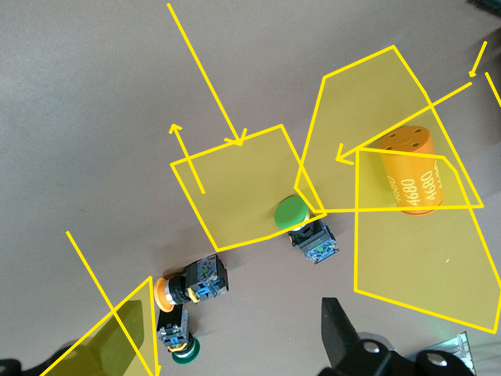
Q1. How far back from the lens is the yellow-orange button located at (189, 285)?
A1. 0.32 m

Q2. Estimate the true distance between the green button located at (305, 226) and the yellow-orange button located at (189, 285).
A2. 0.14 m

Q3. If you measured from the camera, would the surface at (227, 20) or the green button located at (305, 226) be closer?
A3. the surface at (227, 20)

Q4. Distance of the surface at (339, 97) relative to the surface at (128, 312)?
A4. 0.23 m

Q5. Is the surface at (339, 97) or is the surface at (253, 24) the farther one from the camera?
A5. the surface at (339, 97)

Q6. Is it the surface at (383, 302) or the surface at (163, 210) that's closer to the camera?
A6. the surface at (163, 210)

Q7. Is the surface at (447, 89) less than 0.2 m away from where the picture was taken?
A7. nope

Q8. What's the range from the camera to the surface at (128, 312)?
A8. 0.13 m

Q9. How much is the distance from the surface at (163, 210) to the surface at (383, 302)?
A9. 0.34 m

